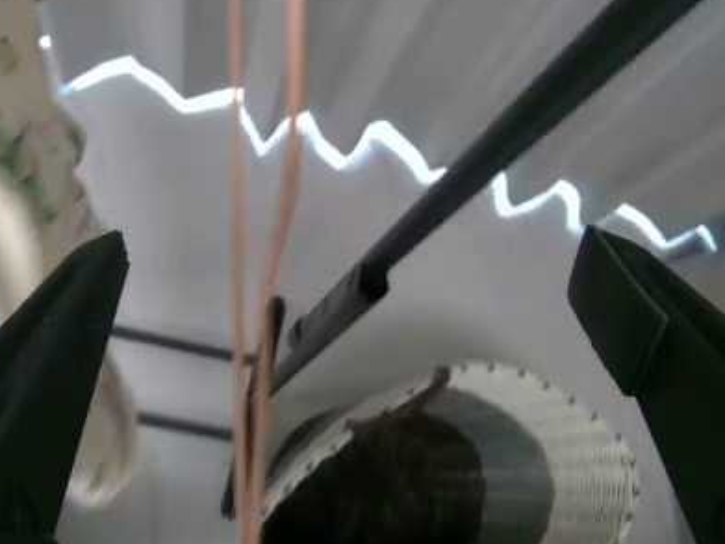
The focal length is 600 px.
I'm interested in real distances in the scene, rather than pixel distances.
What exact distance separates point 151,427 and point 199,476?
0.120 m

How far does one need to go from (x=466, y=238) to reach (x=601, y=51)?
109.3cm

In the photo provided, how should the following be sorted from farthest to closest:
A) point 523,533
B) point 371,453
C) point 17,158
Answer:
point 371,453 → point 523,533 → point 17,158

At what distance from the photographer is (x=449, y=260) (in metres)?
1.302

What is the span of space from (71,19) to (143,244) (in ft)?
1.400

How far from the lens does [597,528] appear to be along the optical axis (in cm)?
80.1

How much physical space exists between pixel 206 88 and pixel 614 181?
875mm

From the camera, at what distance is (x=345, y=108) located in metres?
1.180

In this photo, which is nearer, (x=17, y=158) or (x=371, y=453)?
(x=17, y=158)

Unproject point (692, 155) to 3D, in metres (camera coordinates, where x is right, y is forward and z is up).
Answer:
(0.630, 1.198, 0.225)

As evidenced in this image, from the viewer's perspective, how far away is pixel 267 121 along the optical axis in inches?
47.37

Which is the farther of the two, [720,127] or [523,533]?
[720,127]

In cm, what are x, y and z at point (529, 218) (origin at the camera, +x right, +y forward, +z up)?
(37.3, 138.6, 12.2)

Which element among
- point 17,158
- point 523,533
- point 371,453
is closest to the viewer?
point 17,158

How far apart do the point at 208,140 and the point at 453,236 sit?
0.557 m

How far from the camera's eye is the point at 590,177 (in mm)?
1325

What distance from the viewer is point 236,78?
1.159 metres

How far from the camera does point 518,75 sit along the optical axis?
3.461ft

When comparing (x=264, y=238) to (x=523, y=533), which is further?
(x=264, y=238)

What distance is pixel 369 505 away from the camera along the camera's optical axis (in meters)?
1.083

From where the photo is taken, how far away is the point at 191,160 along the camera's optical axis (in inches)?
46.69

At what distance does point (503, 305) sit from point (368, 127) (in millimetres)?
474

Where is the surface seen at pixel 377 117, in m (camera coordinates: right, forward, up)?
(0.029, 1.206, 0.310)
